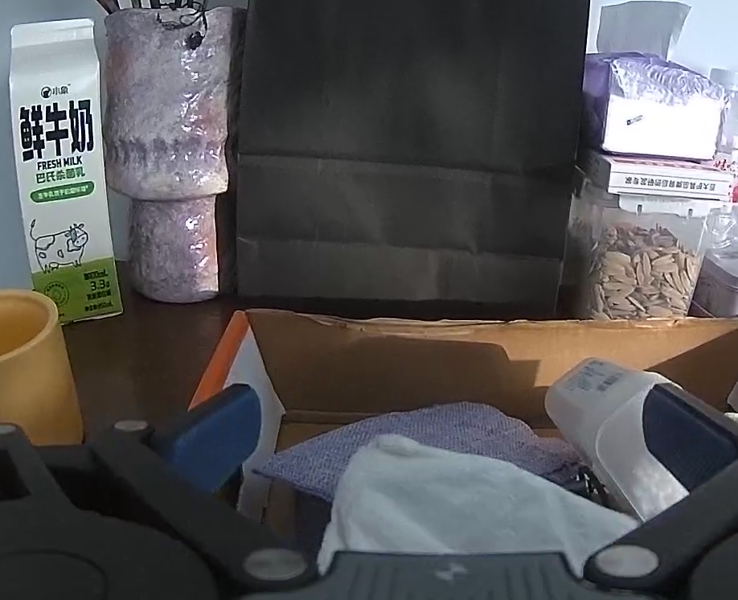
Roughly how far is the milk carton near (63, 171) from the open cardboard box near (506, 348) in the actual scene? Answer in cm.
approximately 33.7 centimeters
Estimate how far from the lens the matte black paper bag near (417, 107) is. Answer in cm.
approximately 41.8 centimeters
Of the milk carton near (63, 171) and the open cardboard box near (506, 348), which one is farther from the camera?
the milk carton
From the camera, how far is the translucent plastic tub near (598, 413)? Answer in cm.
approximately 21.3 centimeters
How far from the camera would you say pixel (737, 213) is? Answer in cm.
approximately 48.0 centimeters
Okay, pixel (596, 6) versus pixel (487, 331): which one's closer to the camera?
pixel (487, 331)
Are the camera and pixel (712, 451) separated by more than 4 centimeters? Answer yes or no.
yes
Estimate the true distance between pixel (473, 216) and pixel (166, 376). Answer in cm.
approximately 25.0 centimeters
